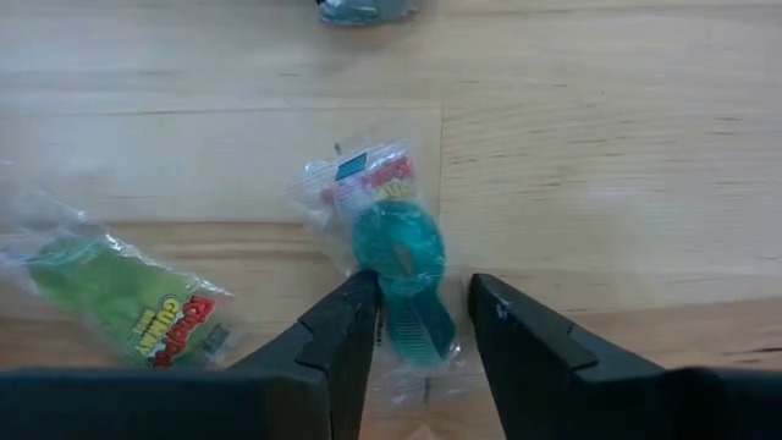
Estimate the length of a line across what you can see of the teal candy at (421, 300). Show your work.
True size: about 4.7 cm
Edge pixels: (379, 202), (445, 356)
Size in the image = sqrt((445 - 379)^2 + (356 - 202)^2) = 168 px
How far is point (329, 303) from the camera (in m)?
0.08
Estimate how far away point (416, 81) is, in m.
0.10
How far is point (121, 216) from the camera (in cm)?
11.0
